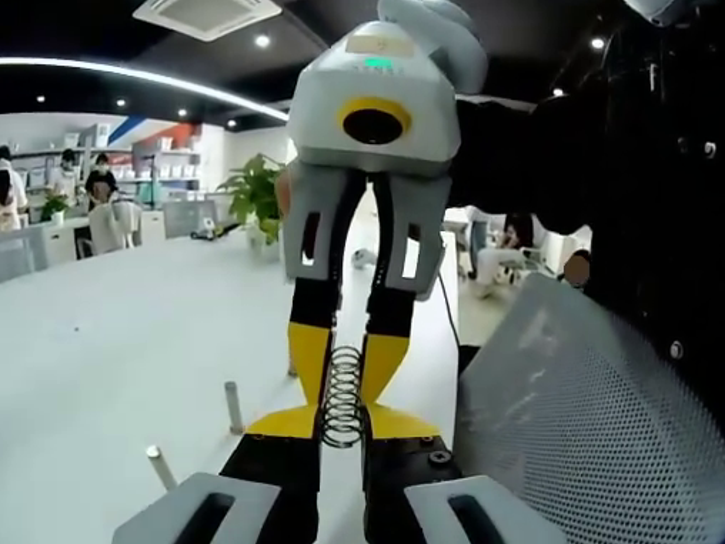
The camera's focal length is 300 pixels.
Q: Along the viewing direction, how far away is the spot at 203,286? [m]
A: About 0.635m
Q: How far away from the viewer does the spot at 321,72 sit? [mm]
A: About 86mm
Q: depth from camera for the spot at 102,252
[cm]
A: About 190.2cm
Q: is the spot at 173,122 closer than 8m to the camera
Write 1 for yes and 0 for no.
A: 1
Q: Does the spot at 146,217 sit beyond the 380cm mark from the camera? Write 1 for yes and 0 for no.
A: 0
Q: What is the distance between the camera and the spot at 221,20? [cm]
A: About 164.0cm
